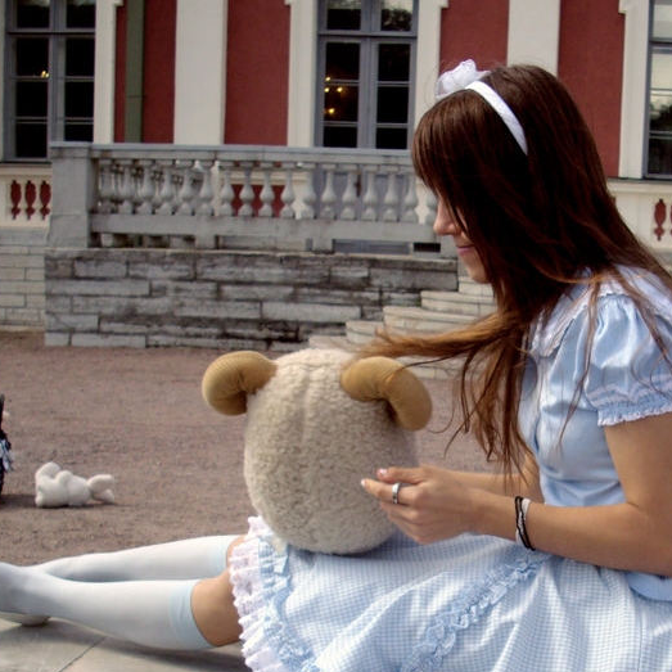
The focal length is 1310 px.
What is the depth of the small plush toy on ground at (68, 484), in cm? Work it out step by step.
Edge pixels: (34, 483), (114, 483)
Real span ≈ 32.0 cm
Span in the image = 114 - 34 = 80 px
Distance = focal length · real span / span in the image = 1310 · 32.0 / 80 = 524.0 cm
